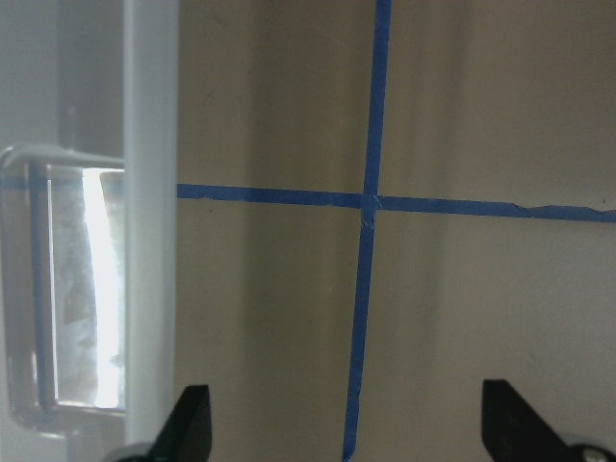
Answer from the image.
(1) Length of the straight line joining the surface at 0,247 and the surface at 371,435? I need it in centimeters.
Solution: 30.6cm
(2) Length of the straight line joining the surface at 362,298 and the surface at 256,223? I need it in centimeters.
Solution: 9.4cm
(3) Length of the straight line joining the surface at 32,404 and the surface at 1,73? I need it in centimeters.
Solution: 24.2cm
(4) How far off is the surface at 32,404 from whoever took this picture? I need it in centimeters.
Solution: 33.9cm
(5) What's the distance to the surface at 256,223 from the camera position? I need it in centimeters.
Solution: 31.8cm
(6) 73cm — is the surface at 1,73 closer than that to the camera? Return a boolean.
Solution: true
